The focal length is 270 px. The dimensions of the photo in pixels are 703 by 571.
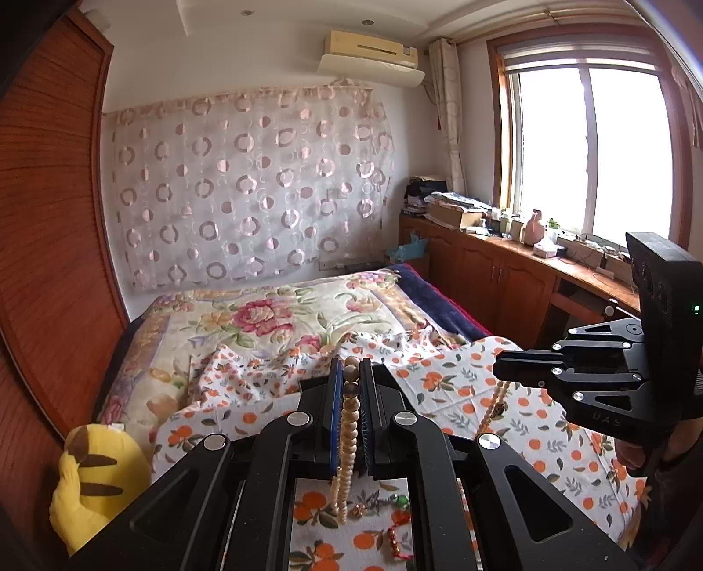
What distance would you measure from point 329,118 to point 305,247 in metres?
1.07

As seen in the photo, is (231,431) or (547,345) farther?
(547,345)

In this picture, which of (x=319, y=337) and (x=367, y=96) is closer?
(x=319, y=337)

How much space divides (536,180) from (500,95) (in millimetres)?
719

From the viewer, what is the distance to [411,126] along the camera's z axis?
2015 millimetres

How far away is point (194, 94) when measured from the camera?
1.31 metres

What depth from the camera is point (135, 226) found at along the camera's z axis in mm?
1511

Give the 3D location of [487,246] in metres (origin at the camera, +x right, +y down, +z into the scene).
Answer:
(0.846, -0.327, 1.507)

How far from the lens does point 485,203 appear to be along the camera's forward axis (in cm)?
188.0

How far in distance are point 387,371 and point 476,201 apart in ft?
6.06

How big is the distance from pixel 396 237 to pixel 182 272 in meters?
1.86

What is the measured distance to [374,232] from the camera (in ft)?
7.46

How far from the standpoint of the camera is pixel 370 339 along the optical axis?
796mm

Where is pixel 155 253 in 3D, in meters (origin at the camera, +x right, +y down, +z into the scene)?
(-1.504, -0.349, 1.665)

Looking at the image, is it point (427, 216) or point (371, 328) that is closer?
point (371, 328)

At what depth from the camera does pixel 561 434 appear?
0.28 metres

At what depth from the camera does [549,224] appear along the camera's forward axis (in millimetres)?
1313

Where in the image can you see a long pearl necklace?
[349,433]
